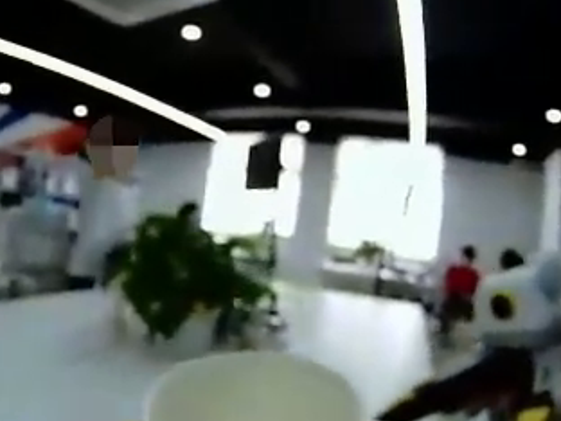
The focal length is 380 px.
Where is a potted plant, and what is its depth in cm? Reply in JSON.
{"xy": [182, 281], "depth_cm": 76.0}
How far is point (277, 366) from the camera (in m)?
0.126
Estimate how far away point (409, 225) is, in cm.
495.4
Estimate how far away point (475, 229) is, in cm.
458.5
